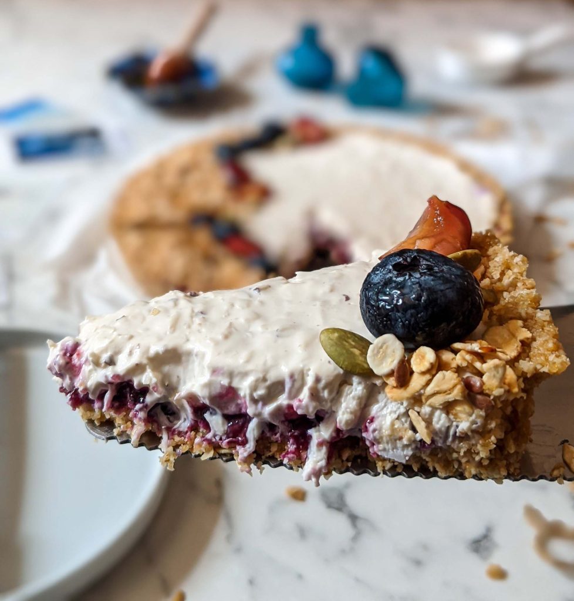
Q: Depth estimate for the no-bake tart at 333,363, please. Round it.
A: I'd estimate 0.17 meters.
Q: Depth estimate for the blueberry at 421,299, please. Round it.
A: I'd estimate 0.16 meters.
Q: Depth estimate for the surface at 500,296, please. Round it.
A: I'd estimate 0.18 meters.
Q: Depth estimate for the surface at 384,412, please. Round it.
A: I'd estimate 0.17 meters.
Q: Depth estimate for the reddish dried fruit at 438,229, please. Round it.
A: I'd estimate 0.18 meters.
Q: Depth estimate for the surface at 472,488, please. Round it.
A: I'd estimate 0.21 meters.
